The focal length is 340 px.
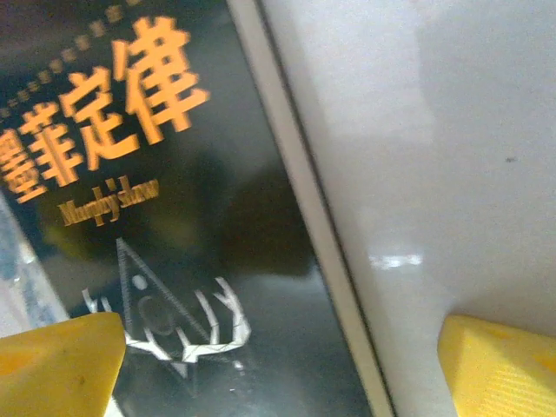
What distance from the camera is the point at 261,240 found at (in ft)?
0.291

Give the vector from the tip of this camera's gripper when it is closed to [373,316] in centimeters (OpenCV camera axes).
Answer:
(2.6, -0.3, 0.3)

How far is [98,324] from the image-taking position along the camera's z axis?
0.083 meters

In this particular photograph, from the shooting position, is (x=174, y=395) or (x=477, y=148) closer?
(x=477, y=148)

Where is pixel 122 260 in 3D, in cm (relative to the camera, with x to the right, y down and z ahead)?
(-5.6, 1.9, 12.2)

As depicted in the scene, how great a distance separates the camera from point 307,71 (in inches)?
3.21

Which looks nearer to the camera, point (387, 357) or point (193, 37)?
point (193, 37)

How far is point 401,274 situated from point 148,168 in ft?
0.248

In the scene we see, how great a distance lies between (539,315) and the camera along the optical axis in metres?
0.076

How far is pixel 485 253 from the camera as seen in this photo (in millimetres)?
77

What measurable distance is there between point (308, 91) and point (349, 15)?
18 millimetres

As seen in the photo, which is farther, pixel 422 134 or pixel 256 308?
pixel 256 308

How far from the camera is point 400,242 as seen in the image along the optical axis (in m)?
0.086

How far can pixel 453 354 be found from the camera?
0.086 meters

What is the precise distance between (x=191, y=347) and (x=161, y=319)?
0.015 m

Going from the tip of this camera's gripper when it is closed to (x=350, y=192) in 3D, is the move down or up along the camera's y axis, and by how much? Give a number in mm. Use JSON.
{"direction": "up", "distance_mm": 38}

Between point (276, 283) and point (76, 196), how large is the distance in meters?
0.082

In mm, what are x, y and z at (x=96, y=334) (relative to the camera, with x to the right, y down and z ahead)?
(-43, 31, 82)

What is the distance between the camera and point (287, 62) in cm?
8.3

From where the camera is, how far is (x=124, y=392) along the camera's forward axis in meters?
0.166

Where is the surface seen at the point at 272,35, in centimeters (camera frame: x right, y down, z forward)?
(-0.1, -4.2, 8.2)

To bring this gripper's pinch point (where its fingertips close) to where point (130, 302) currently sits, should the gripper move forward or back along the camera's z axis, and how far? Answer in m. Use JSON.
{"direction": "forward", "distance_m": 0.037}

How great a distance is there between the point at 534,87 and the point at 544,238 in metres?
0.031

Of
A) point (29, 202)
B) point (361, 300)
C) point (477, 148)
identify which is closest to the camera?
point (477, 148)

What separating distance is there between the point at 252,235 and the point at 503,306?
0.062 metres

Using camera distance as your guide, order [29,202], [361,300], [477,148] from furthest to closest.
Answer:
1. [29,202]
2. [361,300]
3. [477,148]

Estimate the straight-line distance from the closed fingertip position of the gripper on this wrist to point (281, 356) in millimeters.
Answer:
12
